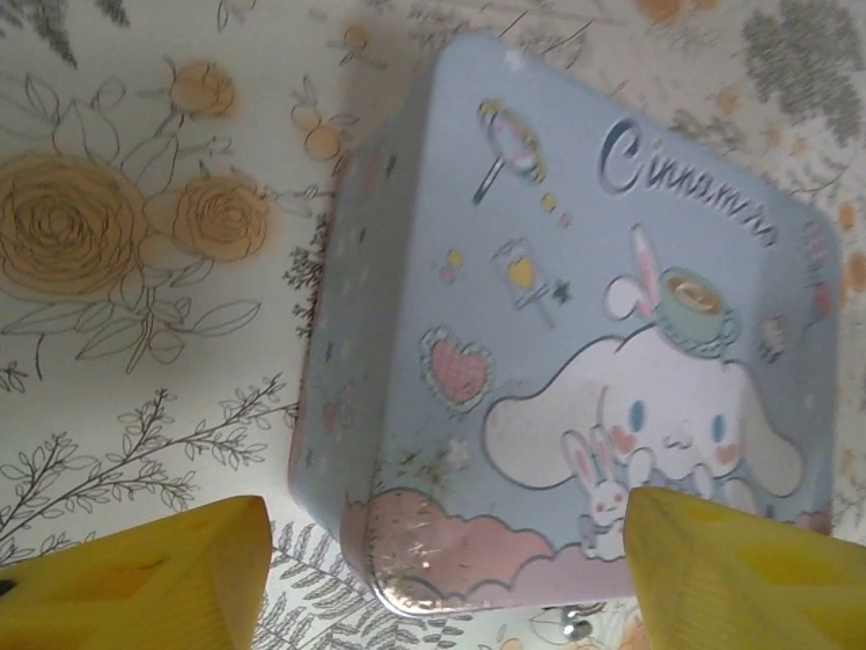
<question>Relative to the gripper, how far over to the left or right is the white cartoon dog at pixel column 596, row 400 in m? A rough figure will do. Leave out the unit. Positive means right.</question>
<answer>0.04</answer>
<question>In the approach direction, what's the distance between the fingertips and the white cartoon dog at pixel column 596, row 400 in m? A rough figure will do. Leave out the unit.</question>
<answer>0.04</answer>
